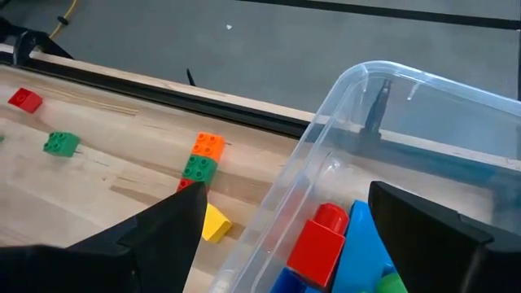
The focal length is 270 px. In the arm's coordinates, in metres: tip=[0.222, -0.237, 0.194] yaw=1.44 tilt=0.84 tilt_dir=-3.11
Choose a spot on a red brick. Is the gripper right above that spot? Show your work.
Red brick: at (313, 244)
Where the gripper would land: (303, 232)
Gap right in the image ≈ 0.007 m
Gap up in the image ≈ -0.008 m
Image right, in the arm's axes = (cos(yaw), sin(yaw)) = (cos(1.44), sin(1.44)) = (0.130, 0.991)
Image up, in the arm's axes = (-sin(yaw), cos(yaw)) = (-0.991, 0.130)
Move = gap right · image right + gap up · image up = 0.007 · (0.130, 0.991) + (-0.008) · (-0.991, 0.130) = (0.009, 0.006) m
Target = tip + move = (0.222, -0.237) + (0.009, 0.006) = (0.231, -0.231) m
Distance to move = √(0.009² + 0.006²) = 0.011 m
Lined up (within 0.02 m)? 0.011 < 0.02, so yes
